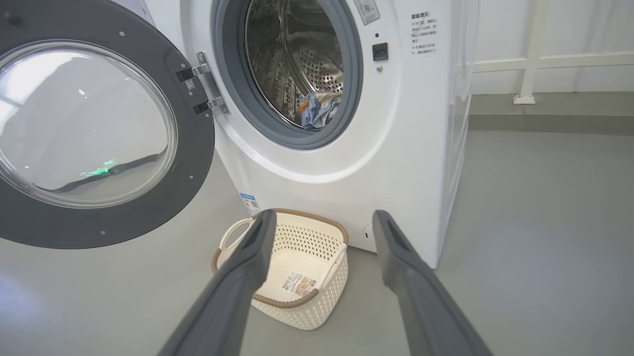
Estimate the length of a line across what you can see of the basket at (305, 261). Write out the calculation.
True size ≈ 22.7 cm
Opposite edges: (290, 325), (317, 215)
Size in pixels = √((317 - 290)² + (325 - 215)²) = 113 px
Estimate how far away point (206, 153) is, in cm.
55.3
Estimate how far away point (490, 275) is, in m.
0.47
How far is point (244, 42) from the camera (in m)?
0.51
